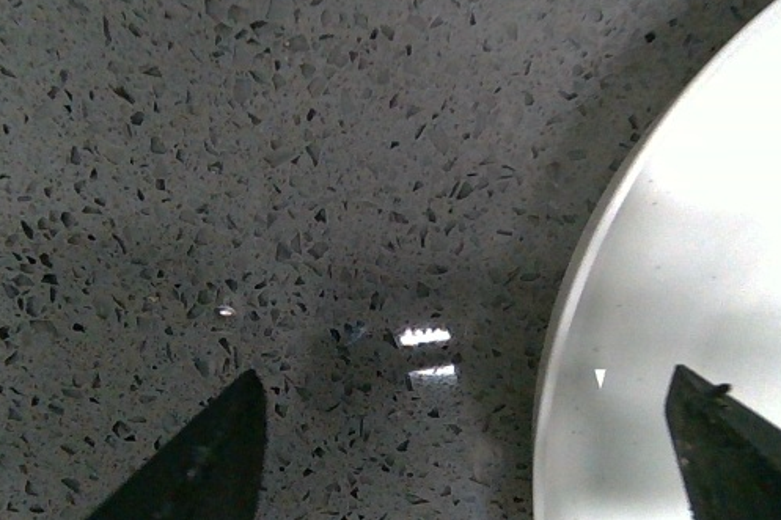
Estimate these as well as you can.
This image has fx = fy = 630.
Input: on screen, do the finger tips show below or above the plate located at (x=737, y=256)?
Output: below
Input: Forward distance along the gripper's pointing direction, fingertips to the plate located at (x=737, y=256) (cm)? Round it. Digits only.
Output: 3
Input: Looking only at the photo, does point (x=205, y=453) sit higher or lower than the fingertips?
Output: lower
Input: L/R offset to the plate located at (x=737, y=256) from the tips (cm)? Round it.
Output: right: 5
